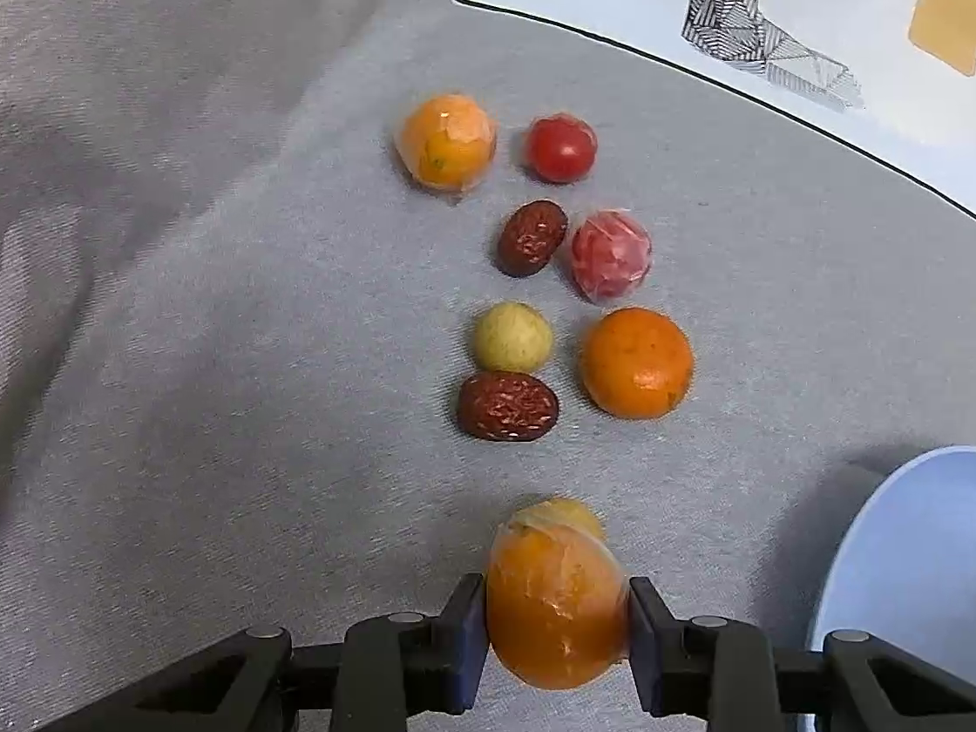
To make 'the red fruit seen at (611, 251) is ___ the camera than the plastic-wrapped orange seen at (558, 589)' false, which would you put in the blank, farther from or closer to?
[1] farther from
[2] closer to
[2] closer to

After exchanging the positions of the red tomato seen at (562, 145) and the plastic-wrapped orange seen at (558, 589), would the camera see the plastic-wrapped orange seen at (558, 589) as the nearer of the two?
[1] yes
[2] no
[2] no

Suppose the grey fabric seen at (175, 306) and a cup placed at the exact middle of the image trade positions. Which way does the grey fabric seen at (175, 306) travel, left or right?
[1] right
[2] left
[1] right

